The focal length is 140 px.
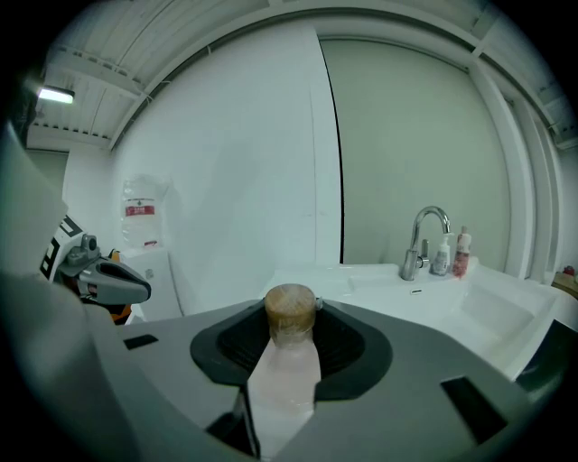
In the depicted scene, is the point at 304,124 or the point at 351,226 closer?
the point at 304,124

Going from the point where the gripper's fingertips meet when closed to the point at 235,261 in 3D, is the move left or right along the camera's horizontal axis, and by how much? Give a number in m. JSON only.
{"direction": "left", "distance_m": 0.260}

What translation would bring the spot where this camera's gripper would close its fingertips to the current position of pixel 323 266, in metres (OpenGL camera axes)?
(0.136, -0.087, -0.406)

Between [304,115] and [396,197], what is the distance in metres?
0.564

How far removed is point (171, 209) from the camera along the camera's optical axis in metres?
0.733

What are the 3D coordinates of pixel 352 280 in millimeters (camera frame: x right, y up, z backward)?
(224, -179, -451)

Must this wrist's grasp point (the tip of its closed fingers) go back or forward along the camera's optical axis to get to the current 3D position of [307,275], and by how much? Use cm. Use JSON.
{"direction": "forward", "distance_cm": 38.1}

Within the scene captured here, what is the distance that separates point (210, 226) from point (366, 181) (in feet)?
2.642

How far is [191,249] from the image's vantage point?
0.708m

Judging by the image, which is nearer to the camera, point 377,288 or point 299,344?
point 299,344

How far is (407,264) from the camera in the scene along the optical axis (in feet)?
1.290

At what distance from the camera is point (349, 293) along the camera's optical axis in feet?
1.290

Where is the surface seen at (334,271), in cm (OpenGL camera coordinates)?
(16.7, -15.4, -49.1)

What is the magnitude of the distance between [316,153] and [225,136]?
0.481 metres

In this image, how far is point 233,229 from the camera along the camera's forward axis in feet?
2.002

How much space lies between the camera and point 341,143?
59.4cm

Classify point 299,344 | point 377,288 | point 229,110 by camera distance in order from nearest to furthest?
point 299,344
point 377,288
point 229,110

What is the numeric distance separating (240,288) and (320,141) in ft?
2.485

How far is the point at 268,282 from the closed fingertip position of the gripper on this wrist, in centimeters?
34.8

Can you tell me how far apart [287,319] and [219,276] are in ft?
2.371

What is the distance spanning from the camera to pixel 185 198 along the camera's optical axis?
0.687m

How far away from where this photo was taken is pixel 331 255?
50.6cm

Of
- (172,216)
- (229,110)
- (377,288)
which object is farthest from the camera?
(172,216)

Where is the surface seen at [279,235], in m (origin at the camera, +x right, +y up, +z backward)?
(-0.045, -0.018, -0.553)

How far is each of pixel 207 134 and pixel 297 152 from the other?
0.562 metres

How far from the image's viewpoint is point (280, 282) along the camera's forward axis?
44.4 cm
